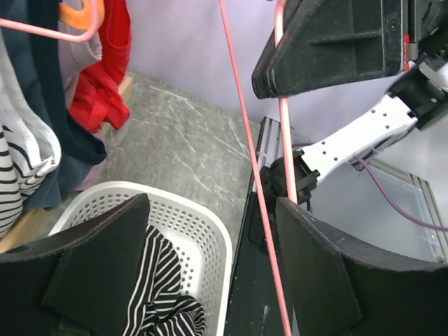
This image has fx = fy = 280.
Should the end effector go left or right so it's aligned with the striped cloth seen at (159, 311)? left
From the camera, how far is the striped cloth seen at (159, 311) (mm)? No need to be exact. 333 millimeters
How far in the gripper's pointing direction does the navy garment seen at (33, 54) lie beyond the fingertips (mm)? No need to be exact. 102 millimeters
How far do I need to slide sideways to line up with the navy garment seen at (33, 54) (mm)? No need to be exact. 130 millimeters left
Question for the scene: gripper goes 180 millimeters ahead in its facing direction — is the white basket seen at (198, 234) still beyond it? nope
Which side would I find the white basket on relative to my fingers, left or right? left
